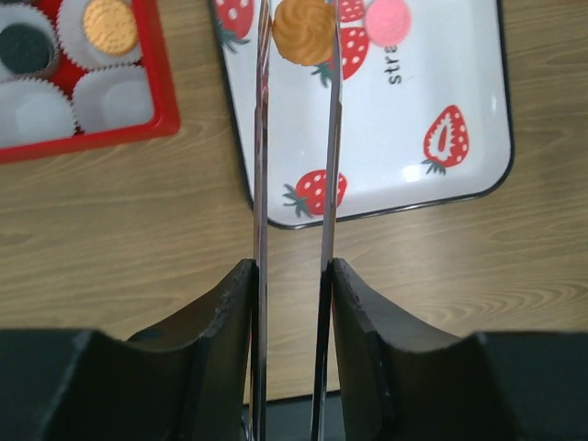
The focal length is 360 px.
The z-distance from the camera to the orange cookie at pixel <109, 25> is 321 mm.
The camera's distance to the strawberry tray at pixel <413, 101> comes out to 351 mm.
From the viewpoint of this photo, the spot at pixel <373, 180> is 360 mm away.
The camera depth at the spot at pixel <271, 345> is 385 mm.
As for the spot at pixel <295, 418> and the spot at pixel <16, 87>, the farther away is the spot at pixel <295, 418>.
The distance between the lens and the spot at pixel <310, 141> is 353 mm.
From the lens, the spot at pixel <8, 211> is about 356 mm away.
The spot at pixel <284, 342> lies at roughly 385 mm from the camera.
